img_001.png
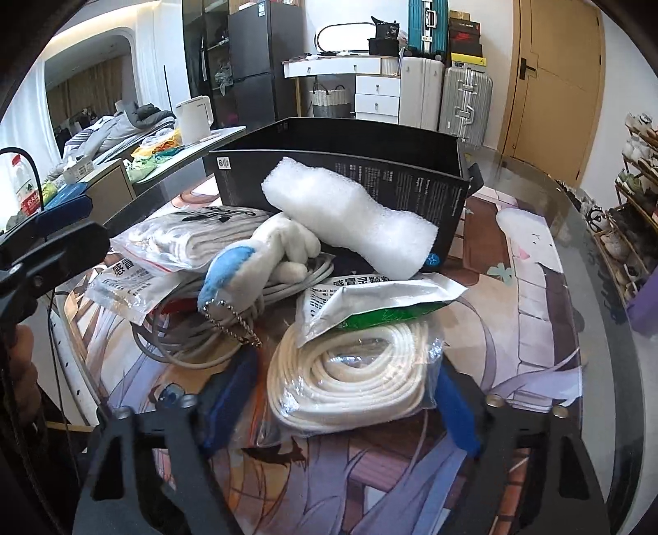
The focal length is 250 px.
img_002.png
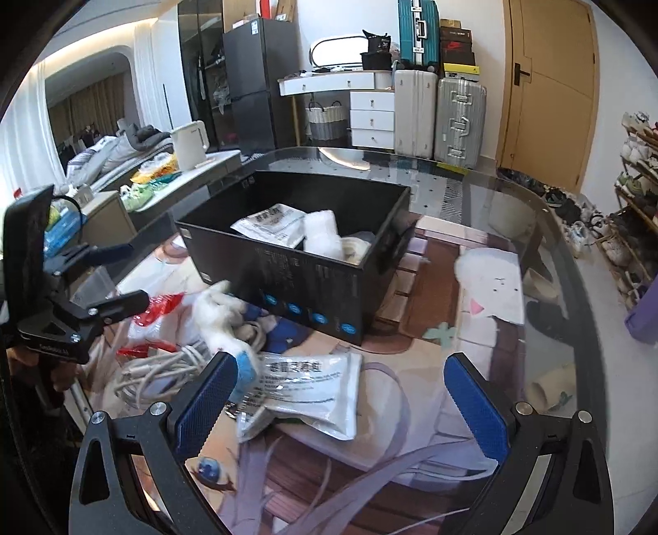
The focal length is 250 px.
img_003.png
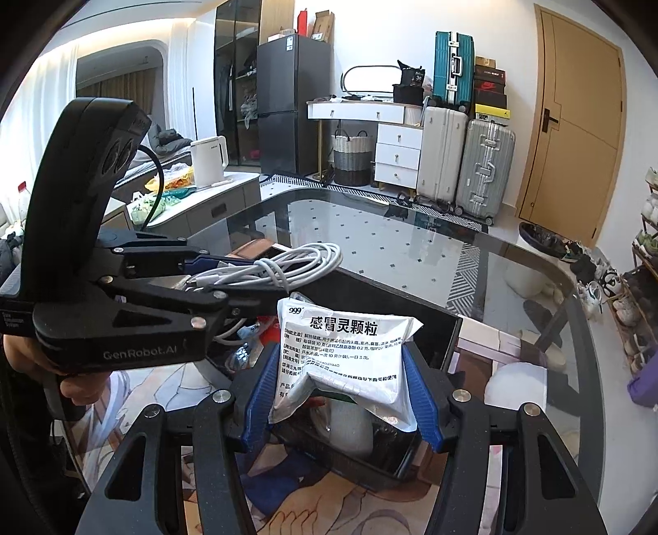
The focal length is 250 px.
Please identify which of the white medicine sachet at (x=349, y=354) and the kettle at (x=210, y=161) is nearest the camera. The white medicine sachet
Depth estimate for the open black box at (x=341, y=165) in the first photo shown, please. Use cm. Approximately 13.5 centimetres
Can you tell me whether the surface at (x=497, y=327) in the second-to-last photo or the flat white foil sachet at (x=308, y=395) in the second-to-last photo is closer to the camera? The flat white foil sachet at (x=308, y=395) in the second-to-last photo
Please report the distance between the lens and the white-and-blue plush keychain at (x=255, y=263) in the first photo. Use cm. Approximately 8.5 centimetres
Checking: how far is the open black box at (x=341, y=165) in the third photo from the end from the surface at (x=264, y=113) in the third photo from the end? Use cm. Approximately 241.9 centimetres
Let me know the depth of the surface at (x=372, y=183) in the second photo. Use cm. Approximately 21.4 centimetres
